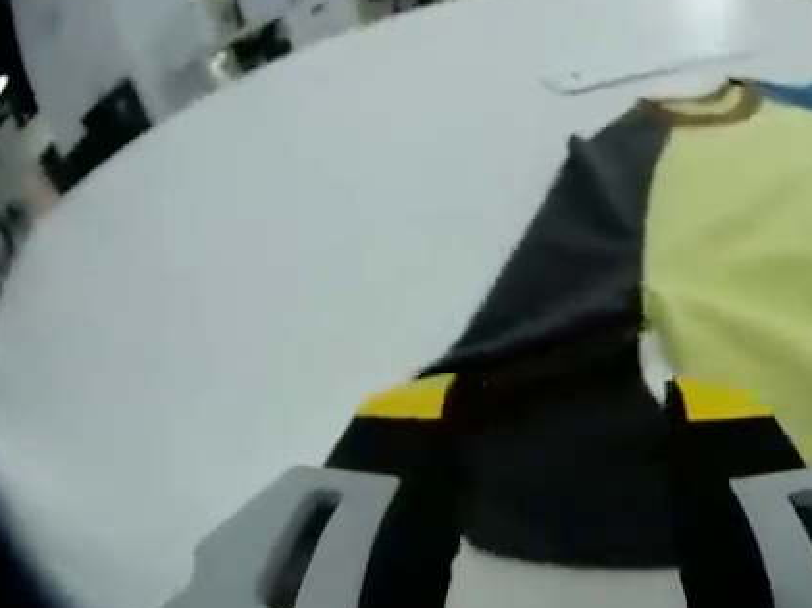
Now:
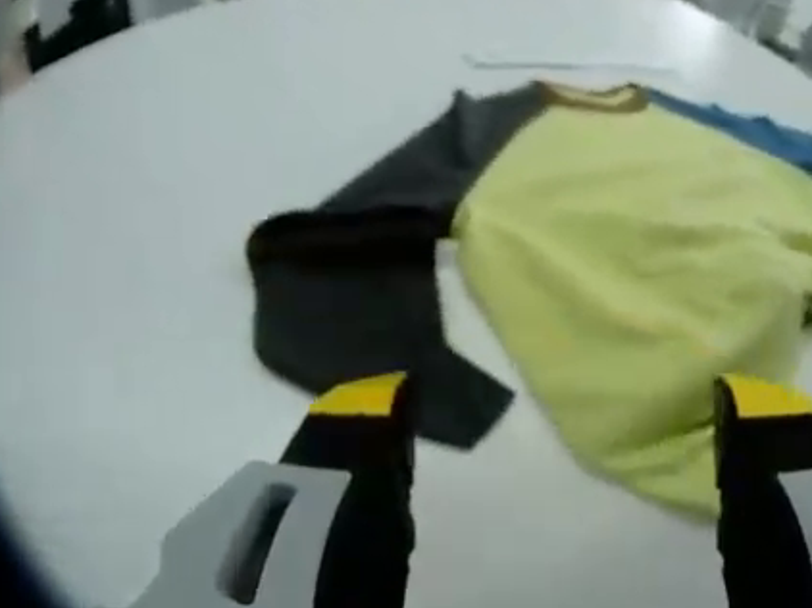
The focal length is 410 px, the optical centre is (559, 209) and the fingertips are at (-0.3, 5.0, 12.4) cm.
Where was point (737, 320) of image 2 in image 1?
out of view
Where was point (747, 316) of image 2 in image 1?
out of view
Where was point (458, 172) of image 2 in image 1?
[624, 244]
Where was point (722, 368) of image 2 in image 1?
out of view
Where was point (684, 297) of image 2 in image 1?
out of view
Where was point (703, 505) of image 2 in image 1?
out of view
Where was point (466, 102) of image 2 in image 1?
[584, 149]
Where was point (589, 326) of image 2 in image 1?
out of view
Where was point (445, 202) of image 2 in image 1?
[631, 290]
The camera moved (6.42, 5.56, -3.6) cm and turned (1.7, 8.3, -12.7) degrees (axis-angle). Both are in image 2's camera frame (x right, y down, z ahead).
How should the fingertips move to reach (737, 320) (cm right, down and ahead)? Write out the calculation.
In image 1: out of view, so can't triangulate
Depth ~ 17.6 cm
Right of the camera ~ 8.4 cm
Down from the camera ~ 5.2 cm
Offset = (right, down, depth) - fingertips = (8.4, 5.2, 17.6) - (-0.3, 5.0, 12.4) = (8.7, 0.2, 5.2) cm
Is that point where the fingertips would close? no
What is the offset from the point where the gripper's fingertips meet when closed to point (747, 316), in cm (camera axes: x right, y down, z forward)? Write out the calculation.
In image 1: out of view, so can't triangulate
Depth ~ 17.5 cm
Right of the camera ~ 8.9 cm
Down from the camera ~ 5.1 cm
Offset = (right, down, depth) - fingertips = (8.9, 5.1, 17.5) - (-0.3, 5.0, 12.4) = (9.2, 0.1, 5.1) cm
Is that point where the fingertips would close? no
